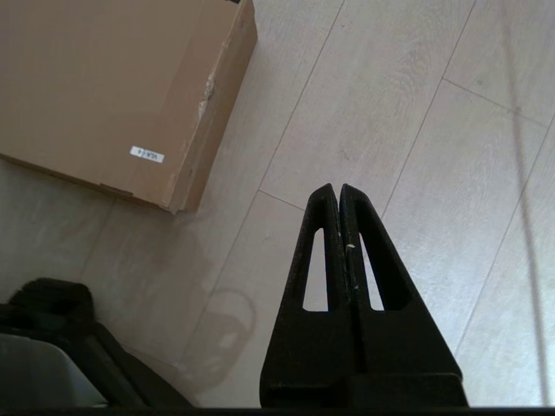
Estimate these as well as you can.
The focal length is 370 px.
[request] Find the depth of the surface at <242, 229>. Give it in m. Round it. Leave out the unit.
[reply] 0.60
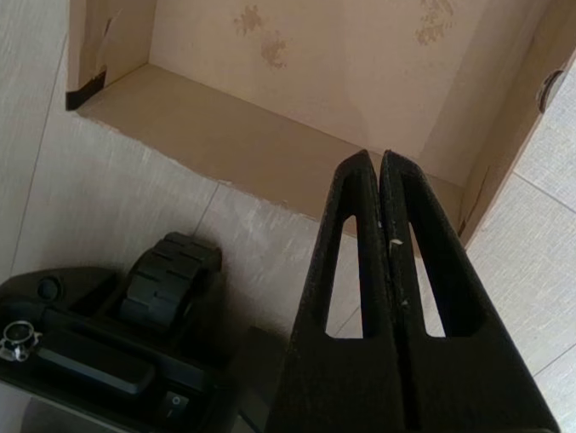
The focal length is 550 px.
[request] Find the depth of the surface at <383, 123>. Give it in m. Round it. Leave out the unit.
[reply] 0.48
